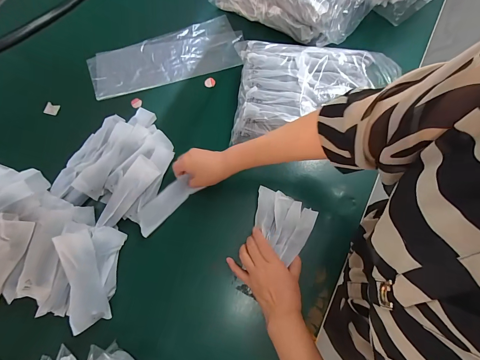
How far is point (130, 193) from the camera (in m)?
0.480
